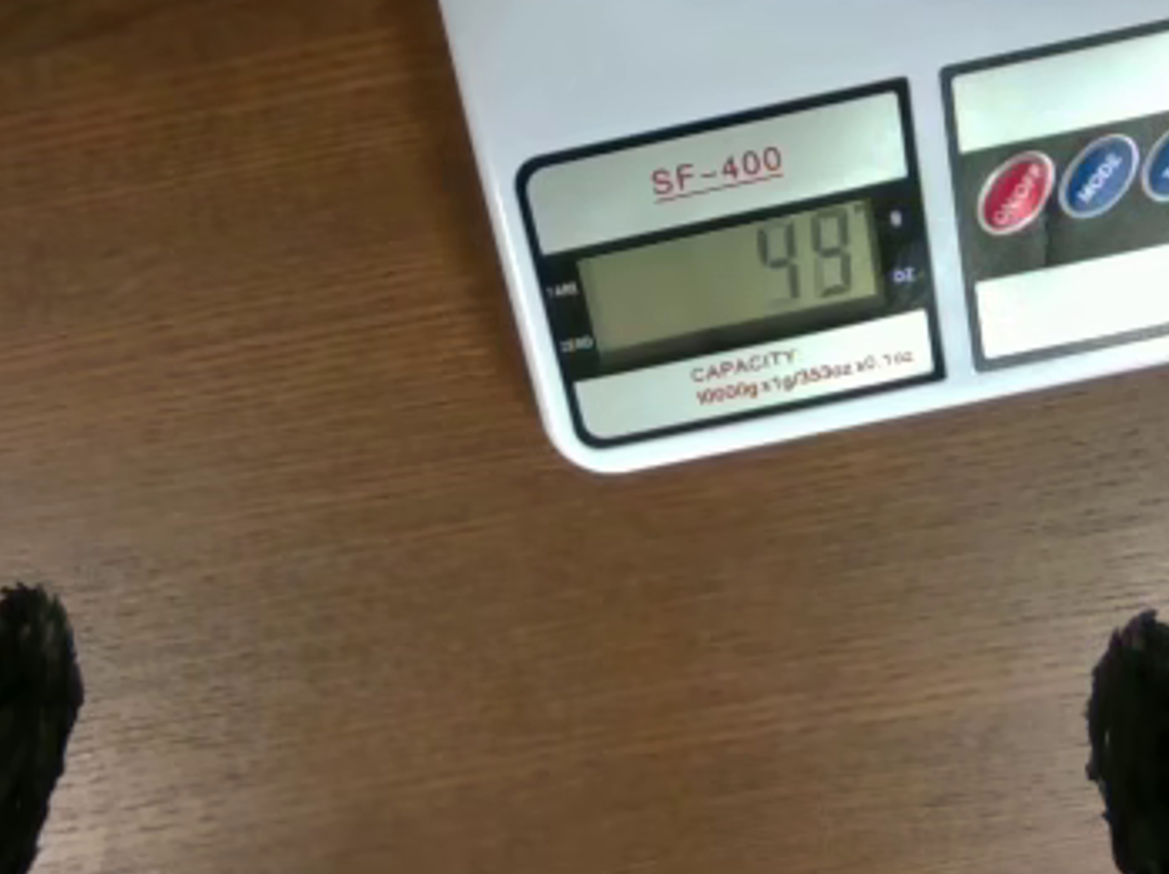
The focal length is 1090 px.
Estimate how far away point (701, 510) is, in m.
0.221
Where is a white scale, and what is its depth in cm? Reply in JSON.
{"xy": [926, 135], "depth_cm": 18.6}
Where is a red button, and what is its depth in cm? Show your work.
Position in the image: (1023, 182)
Opposite edges: (984, 227), (1051, 161)
Size in the image = sqrt((1051 - 984)^2 + (227 - 161)^2) = 94 px
Actual size: about 1.6 cm
Distance from the camera = focal length * actual size / size in the image = 1090 * 1.6 / 94 = 18.6 cm
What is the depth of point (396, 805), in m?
0.235
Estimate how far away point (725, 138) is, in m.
0.186
